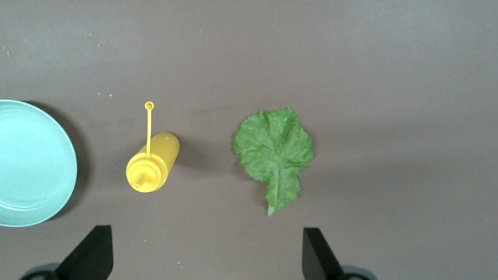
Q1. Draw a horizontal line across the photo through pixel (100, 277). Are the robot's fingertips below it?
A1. no

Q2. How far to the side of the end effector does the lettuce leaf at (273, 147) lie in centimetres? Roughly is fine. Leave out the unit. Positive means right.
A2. +8

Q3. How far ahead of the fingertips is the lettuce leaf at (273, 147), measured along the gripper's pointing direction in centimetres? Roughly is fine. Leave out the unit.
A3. 33

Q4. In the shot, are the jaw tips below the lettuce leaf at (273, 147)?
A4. yes

